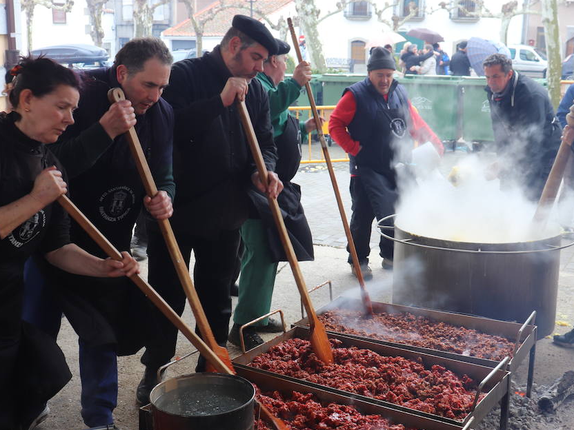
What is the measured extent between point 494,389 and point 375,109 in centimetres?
381

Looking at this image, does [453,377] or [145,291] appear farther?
[453,377]

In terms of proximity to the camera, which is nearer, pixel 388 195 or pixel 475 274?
pixel 475 274

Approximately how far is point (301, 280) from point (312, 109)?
1796 mm

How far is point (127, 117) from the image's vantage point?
3129 millimetres

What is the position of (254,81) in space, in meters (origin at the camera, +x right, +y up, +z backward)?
(-0.21, 0.86, -4.54)

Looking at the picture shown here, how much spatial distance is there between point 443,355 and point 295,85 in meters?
2.25

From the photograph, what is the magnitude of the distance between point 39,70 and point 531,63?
93.8 ft

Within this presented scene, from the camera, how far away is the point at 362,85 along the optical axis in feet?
22.5

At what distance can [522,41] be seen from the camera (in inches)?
1747

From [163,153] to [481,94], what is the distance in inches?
511

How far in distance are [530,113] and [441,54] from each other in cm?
1587

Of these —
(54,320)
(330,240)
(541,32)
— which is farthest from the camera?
(541,32)

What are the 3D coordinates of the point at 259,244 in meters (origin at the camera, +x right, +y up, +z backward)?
(-0.20, -0.22, -5.18)

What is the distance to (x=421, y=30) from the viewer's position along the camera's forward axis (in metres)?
23.2

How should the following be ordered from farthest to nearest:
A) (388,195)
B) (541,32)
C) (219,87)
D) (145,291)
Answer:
(541,32), (388,195), (219,87), (145,291)

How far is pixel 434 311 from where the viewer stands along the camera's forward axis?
464 centimetres

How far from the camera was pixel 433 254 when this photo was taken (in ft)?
15.9

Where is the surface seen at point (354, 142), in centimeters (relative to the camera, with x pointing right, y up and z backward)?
(67, 71, -693)

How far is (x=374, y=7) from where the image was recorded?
147ft

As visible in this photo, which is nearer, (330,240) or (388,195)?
(388,195)

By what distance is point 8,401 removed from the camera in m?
2.85

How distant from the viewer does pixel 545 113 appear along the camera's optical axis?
21.9ft
